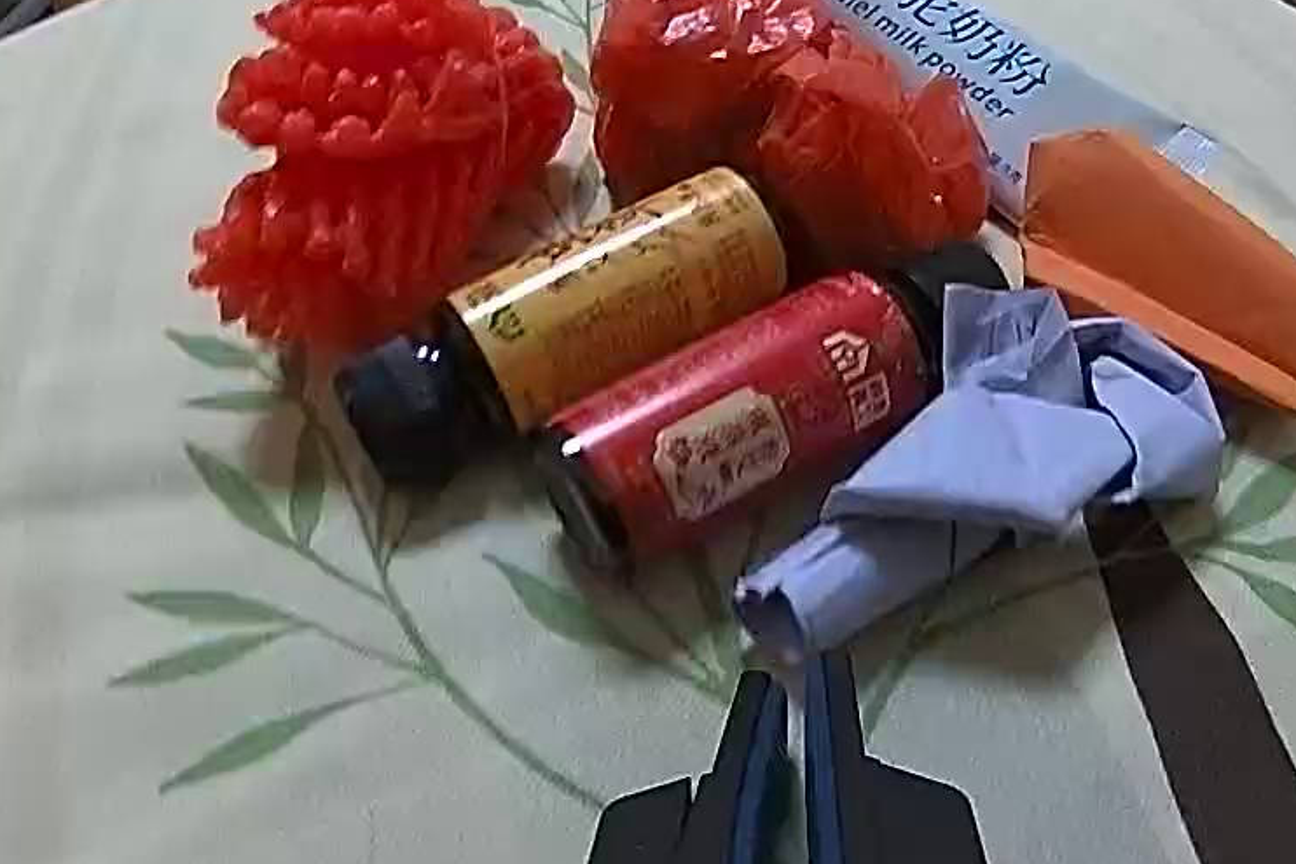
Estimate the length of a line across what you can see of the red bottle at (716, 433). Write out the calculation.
Actual size ≈ 5.8 cm
Opposite edges: (560, 512), (939, 323)
Apparent size = √((939 − 560)² + (512 − 323)²) = 424 px
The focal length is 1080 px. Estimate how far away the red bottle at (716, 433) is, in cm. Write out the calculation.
Depth = focal length × actual size ÷ apparent size = 1080 × 5.8 ÷ 424 = 14.8 cm
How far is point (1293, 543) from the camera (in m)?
0.145
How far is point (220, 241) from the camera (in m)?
0.142
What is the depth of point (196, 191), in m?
0.211
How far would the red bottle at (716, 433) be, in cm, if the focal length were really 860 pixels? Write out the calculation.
Depth = focal length × actual size ÷ apparent size = 860 × 5.8 ÷ 424 = 11.8 cm
